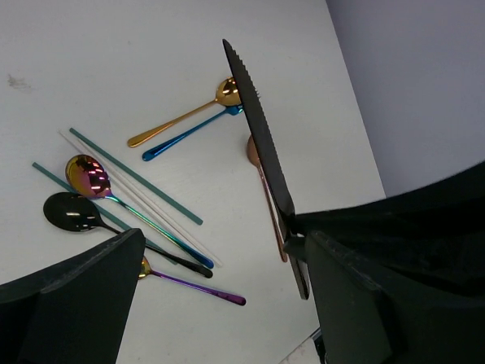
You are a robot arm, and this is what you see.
Left or right: where is the black oval-bowled spoon at 68,211 relative to the jaws? Use a full sentence.
Measured against the claw, the black oval-bowled spoon at 68,211 lies left.

What about the purple handle at 231,297, within 200 millimeters of the jaw tips? True or false?
false

what's the forward distance to the black oval-bowled spoon at 68,211 from the fingertips along the tool axis
In millimeters, please. Use a full sentence.
Along the tool axis, the black oval-bowled spoon at 68,211 sits beyond the tool tip by 109 millimeters.

distance from fingertips to the gold spoon at 227,97 (millimeters)? Use a full sentence.
The gold spoon at 227,97 is located 350 millimeters from the end effector's fingertips.

